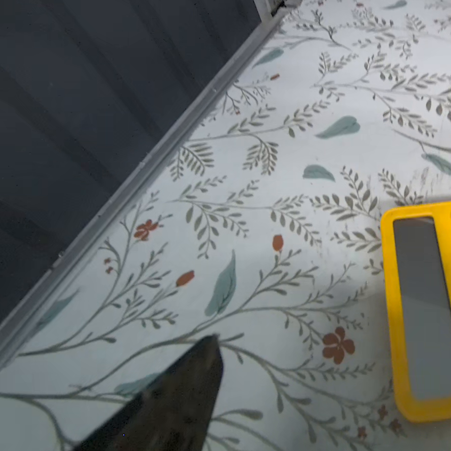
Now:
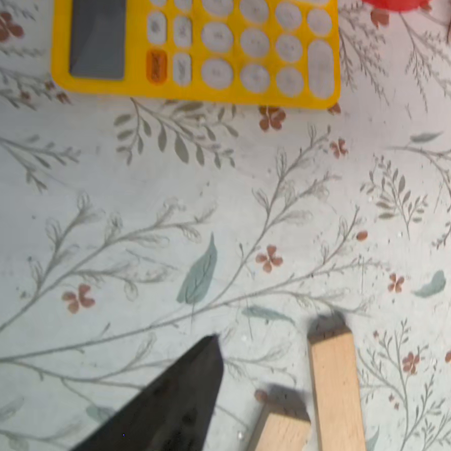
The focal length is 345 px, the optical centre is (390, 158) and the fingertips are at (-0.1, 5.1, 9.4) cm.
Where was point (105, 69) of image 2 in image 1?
[442, 380]
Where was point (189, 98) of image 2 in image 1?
out of view
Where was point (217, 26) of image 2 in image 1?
out of view
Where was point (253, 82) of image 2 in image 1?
out of view
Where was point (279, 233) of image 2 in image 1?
out of view
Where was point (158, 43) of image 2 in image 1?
out of view
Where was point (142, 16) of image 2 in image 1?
out of view
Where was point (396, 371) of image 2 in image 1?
out of view
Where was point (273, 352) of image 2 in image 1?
out of view
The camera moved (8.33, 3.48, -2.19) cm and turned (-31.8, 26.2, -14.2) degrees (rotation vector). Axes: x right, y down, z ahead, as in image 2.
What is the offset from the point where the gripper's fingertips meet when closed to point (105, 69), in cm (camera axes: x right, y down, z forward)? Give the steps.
In image 1: (442, 380)
Lens distortion: small
With the camera's turn undone = (442, 380) rotated by (31.8, -26.2, 14.2) degrees = (254, 155)
Shift in x = 254 - 105 = 149 px
Pixels from centre = 254 - 390 = -136 px
Depth = (focal length · move right - pixels from centre · move ahead) / shift = (345 · 8.33 - (-136) · (-2.19)) / 149 = (2873.85 - 297.84) / 149 = 2576.01 / 149 = 17.3 cm
Right of the camera ≈ -14.4 cm
Down from the camera ≈ -4.2 cm
From the fingertips = (right, down, depth) - fingertips = (-14.4, -4.2, 17.3) - (-0.1, 5.1, 9.4) = (-14.3, -9.3, 7.9) cm
Between the fingers? no
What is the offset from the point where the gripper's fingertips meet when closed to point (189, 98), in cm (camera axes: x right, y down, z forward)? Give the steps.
In image 1: out of view, so can't triangulate
Estimated depth ≈ 18.2 cm
Right of the camera ≈ -10.7 cm
Down from the camera ≈ -3.0 cm
From the fingertips = (right, down, depth) - fingertips = (-10.7, -3.0, 18.2) - (-0.1, 5.1, 9.4) = (-10.6, -8.1, 8.8) cm
Between the fingers? no
